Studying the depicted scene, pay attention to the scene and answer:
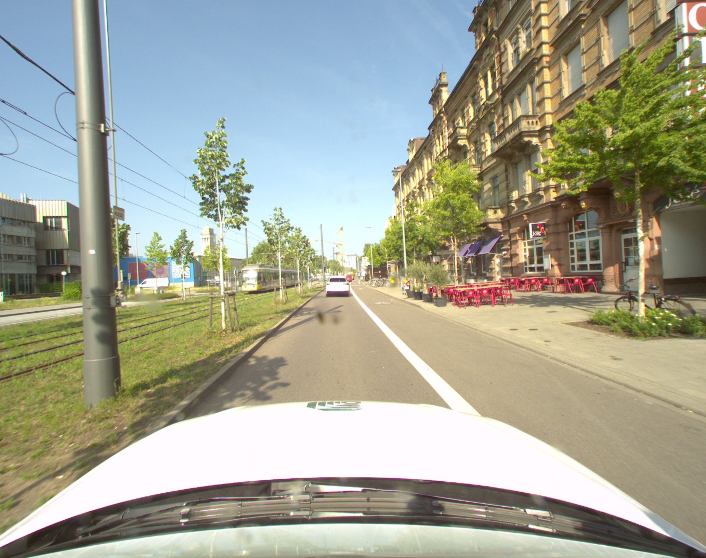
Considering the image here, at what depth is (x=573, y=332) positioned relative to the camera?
312 inches

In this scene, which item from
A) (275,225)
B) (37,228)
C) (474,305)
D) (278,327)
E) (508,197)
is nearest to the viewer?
(278,327)

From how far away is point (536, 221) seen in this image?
19.3 meters

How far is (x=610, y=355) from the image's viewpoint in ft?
19.3

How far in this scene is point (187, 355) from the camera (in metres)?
6.37

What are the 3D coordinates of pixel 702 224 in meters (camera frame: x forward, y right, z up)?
(13.11, 12.72, 1.96)

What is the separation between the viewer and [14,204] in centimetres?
4873

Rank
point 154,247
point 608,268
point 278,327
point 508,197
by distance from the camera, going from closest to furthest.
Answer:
point 278,327
point 608,268
point 508,197
point 154,247

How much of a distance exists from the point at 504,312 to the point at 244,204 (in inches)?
361

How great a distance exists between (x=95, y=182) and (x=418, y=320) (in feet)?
31.1

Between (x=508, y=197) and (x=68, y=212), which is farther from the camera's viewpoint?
(x=68, y=212)

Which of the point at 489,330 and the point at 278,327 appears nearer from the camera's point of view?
the point at 489,330

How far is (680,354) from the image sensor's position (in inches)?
226

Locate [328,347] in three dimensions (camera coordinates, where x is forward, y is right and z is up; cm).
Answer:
(716, -55, -147)

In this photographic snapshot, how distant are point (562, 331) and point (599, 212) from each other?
9786mm

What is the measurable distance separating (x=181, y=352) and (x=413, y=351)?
496 centimetres

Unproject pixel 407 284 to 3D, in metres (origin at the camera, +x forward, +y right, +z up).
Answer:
(23.17, 3.65, -0.35)

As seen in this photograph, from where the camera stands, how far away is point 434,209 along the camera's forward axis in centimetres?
2013

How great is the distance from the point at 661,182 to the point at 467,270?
21.6 m

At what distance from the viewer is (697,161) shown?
725cm

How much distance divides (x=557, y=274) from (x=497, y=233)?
268 inches

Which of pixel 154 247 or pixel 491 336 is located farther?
pixel 154 247

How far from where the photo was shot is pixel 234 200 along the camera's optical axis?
8.76 m
